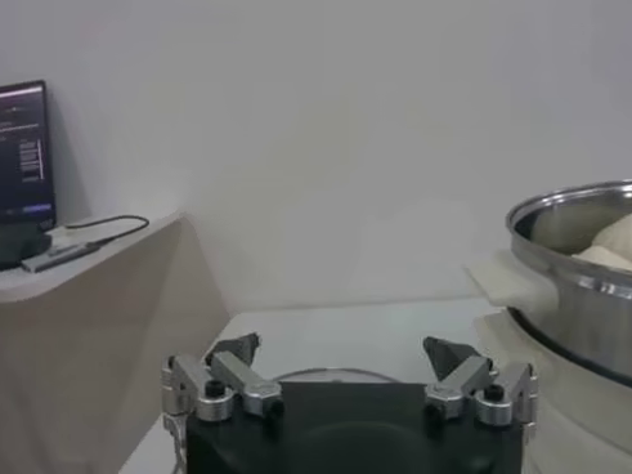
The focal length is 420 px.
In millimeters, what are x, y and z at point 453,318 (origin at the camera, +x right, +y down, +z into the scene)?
(213, 126, 646)

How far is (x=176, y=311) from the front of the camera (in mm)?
828

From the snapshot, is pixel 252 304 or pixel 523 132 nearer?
pixel 523 132

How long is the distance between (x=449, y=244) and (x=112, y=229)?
52.3 cm

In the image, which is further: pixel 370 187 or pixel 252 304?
pixel 252 304

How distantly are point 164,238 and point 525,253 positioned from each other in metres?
0.650

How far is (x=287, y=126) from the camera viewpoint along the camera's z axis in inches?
27.65

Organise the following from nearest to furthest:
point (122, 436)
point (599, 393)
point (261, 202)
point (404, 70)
point (599, 393)
point (404, 70)
point (261, 202)
point (122, 436)

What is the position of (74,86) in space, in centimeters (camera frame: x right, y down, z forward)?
(-42.8, -26.5, 75.5)

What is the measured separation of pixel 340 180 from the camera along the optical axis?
2.320ft

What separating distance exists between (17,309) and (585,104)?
112.4 centimetres

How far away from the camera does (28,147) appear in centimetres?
76.3

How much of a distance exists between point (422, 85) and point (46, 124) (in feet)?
2.150

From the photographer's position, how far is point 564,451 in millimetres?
318

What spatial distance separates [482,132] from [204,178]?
0.469 m

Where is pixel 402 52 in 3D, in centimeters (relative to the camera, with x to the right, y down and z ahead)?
(13.2, -28.2, 64.3)

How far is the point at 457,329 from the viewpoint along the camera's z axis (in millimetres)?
617

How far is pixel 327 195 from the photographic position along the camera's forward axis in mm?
717

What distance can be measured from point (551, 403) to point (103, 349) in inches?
33.29

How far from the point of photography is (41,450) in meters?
0.990

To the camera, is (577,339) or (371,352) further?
(371,352)

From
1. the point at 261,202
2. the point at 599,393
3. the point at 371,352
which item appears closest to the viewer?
the point at 599,393

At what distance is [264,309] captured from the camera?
0.790 meters
